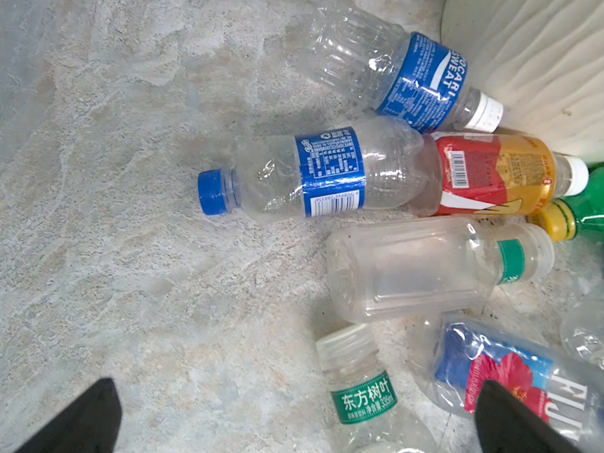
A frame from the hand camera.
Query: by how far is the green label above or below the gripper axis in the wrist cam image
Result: 13.1 centimetres down
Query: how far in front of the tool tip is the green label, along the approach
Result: 8.7 centimetres
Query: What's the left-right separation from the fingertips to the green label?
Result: 4.4 centimetres right
